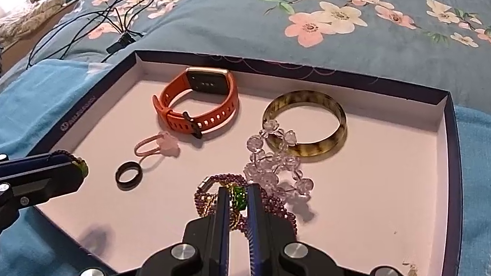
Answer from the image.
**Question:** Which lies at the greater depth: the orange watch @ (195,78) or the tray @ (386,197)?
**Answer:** I'd go with the orange watch.

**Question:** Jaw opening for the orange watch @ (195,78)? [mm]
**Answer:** roughly 66 millimeters

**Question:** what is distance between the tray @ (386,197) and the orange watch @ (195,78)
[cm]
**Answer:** Close to 17.8 centimeters.

